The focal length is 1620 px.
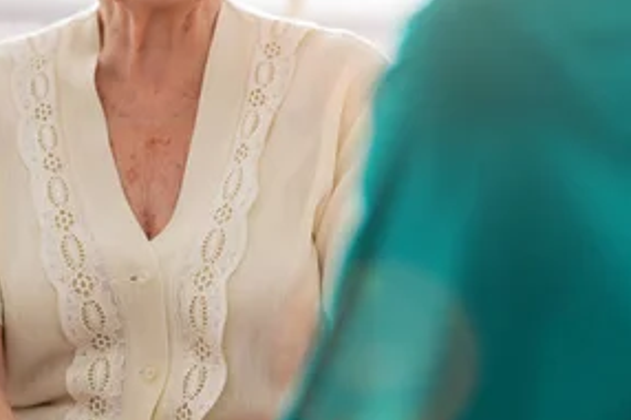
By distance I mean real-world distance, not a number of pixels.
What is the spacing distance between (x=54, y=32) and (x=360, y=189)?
108 cm

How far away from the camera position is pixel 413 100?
66cm

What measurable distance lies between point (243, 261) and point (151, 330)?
0.11m

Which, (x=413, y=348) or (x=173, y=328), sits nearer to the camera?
(x=413, y=348)

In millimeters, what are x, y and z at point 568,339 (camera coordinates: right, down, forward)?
(101, 52, 650)

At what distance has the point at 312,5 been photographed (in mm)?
2574

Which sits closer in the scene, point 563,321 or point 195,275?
point 563,321

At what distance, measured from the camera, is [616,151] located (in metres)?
0.64

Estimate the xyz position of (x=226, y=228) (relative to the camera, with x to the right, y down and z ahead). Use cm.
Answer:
(-9, 2, 155)

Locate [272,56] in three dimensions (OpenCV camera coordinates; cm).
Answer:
(-4, -16, 166)

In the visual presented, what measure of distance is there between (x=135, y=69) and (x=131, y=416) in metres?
0.37

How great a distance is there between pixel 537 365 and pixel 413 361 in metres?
0.05

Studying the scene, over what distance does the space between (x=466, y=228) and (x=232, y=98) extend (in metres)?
1.01

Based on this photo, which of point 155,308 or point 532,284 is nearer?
point 532,284

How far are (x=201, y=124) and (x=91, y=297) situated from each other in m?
0.21

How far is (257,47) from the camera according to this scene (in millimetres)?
1669

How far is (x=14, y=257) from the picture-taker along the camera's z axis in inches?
62.2

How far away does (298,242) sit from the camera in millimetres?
1558

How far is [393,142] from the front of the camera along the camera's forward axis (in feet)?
2.19

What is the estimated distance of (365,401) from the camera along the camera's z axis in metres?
0.69

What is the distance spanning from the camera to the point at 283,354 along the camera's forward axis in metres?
1.50
